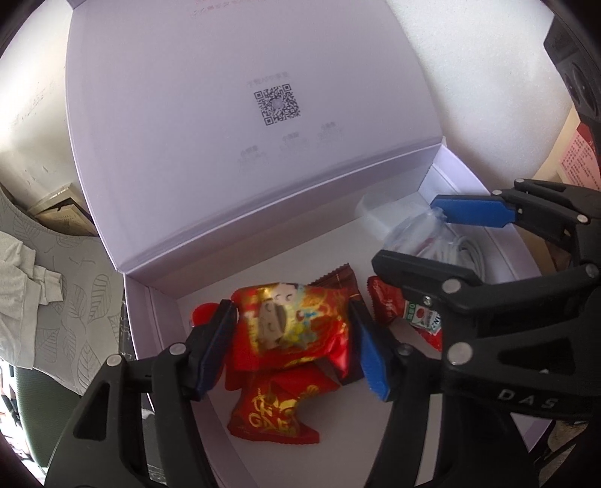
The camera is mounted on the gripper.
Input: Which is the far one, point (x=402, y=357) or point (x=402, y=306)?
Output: Point (x=402, y=306).
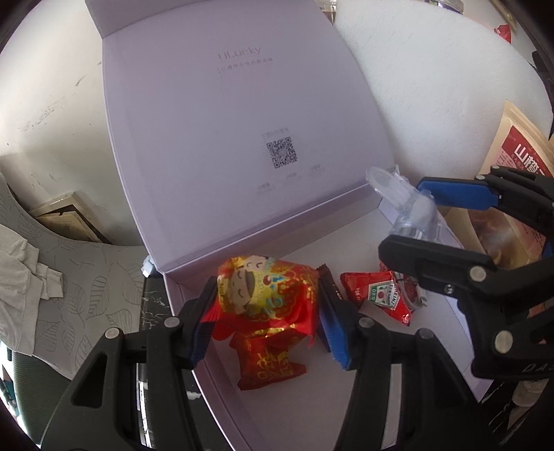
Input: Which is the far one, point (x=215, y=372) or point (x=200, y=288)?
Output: Point (x=200, y=288).
